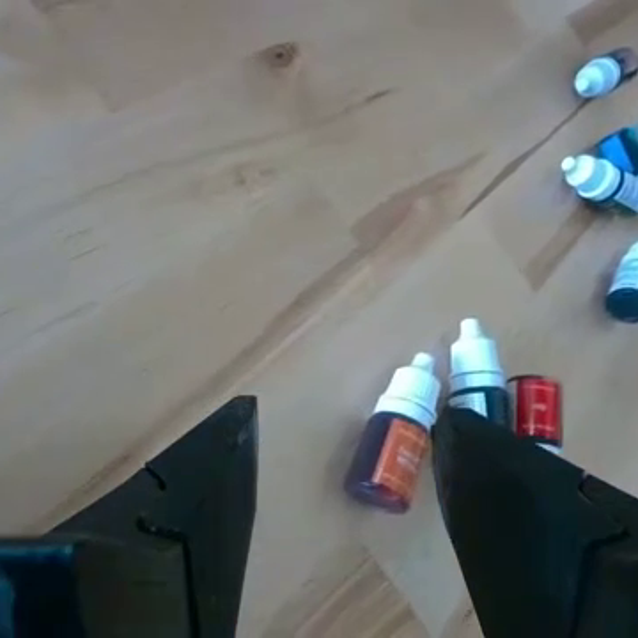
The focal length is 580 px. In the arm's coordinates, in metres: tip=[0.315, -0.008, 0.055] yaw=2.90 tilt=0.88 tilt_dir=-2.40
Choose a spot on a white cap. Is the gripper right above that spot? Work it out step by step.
White cap: at (410, 399)
Spot straight below the gripper: (211, 461)
Error right in the image: about 0.057 m
Error up in the image: about 0.020 m
Image right, in the arm's axes = (cos(yaw), sin(yaw)) = (cos(2.90), sin(2.90)) = (-0.971, 0.239)
Image up, in the arm's axes = (-sin(yaw), cos(yaw)) = (-0.239, -0.971)
Move = error right * image right + error up * image up = 0.057 * (-0.971, 0.239) + 0.020 * (-0.239, -0.971) = (-0.060, -0.006) m
New position = tip + move = (0.315, -0.008) + (-0.060, -0.006) = (0.255, -0.014) m
Distance to move = sqrt((-0.060)^2 + (-0.006)^2) = 0.060 m
Lined up (within 0.02 m)? 0.060 >= 0.02, so no
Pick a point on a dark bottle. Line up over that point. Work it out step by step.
Dark bottle: at (635, 289)
Spot straight below the gripper: (211, 461)
Error right in the image: about 0.191 m
Error up in the image: about 0.085 m
Image right, in the arm's axes = (cos(yaw), sin(yaw)) = (cos(2.90), sin(2.90)) = (-0.971, 0.239)
Image up, in the arm's axes = (-sin(yaw), cos(yaw)) = (-0.239, -0.971)
Move = error right * image right + error up * image up = 0.191 * (-0.971, 0.239) + 0.085 * (-0.239, -0.971) = (-0.206, -0.037) m
New position = tip + move = (0.315, -0.008) + (-0.206, -0.037) = (0.109, -0.045) m
Distance to move = sqrt((-0.206)^2 + (-0.037)^2) = 0.209 m
Lined up before moving (within 0.02 m)? 0.209 >= 0.02, so no
